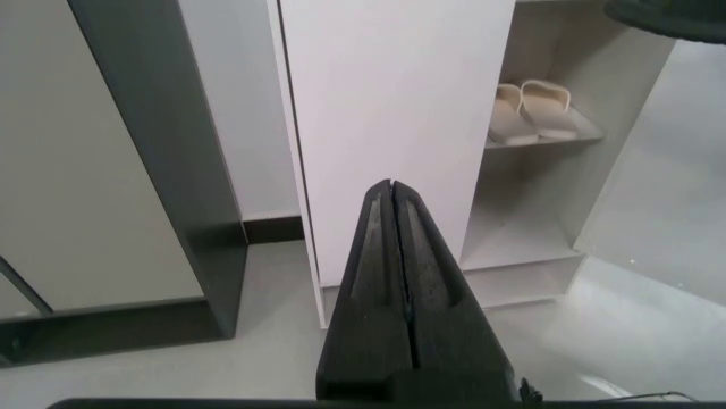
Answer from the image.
- depth to point 61,83: 380 millimetres
- point 185,297 depth from viewpoint: 605 millimetres
- measured depth of point 289,173: 808 millimetres
- point 524,84 to point 83,114 depth separation: 222 millimetres
